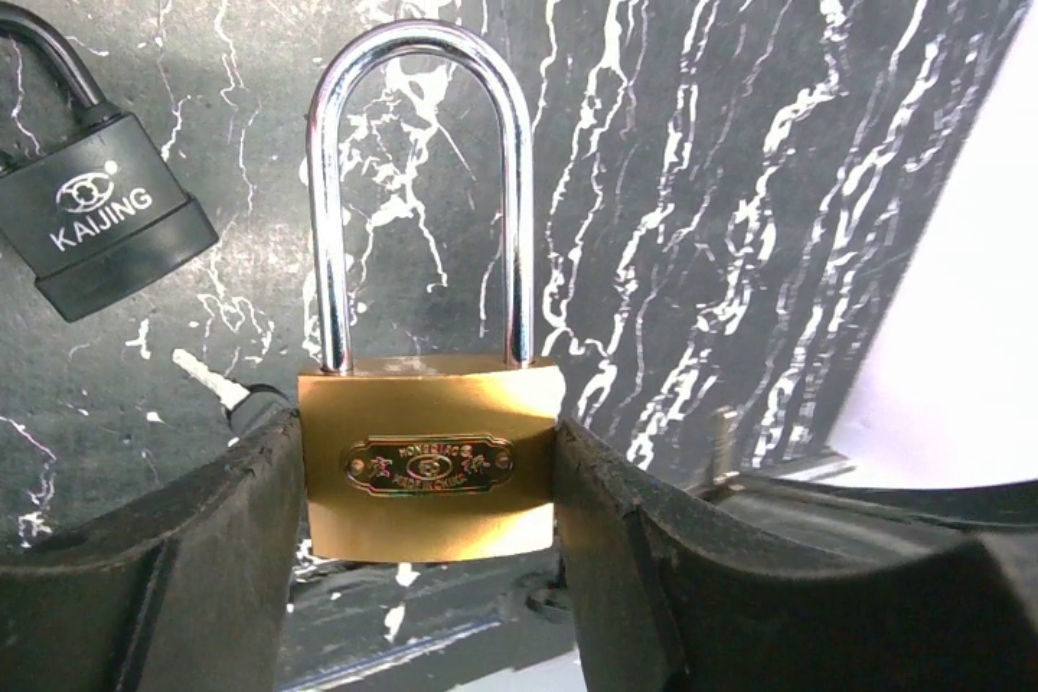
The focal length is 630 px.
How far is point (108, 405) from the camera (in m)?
0.244
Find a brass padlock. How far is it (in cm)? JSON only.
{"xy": [426, 426], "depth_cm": 13.6}
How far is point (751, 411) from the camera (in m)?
0.497
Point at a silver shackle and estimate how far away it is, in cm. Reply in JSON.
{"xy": [405, 36], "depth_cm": 11.8}
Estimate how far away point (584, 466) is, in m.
0.108
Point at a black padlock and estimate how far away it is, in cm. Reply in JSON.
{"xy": [91, 208], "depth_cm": 19.0}
